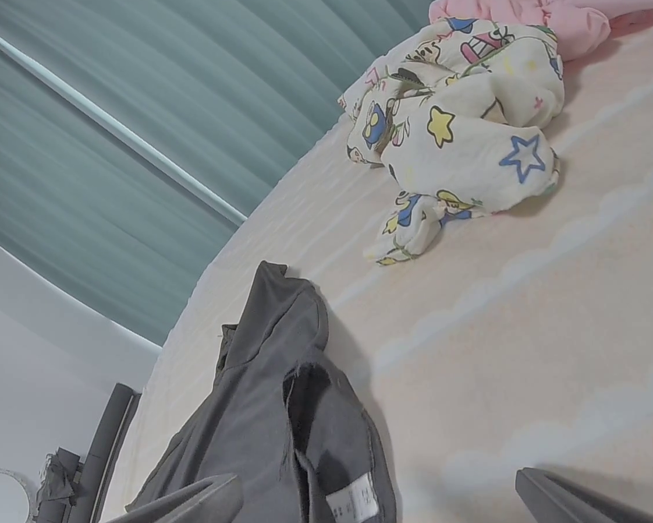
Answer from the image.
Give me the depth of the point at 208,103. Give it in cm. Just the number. 140.6
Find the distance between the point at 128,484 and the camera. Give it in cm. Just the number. 52.4
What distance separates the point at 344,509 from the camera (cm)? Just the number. 11.0
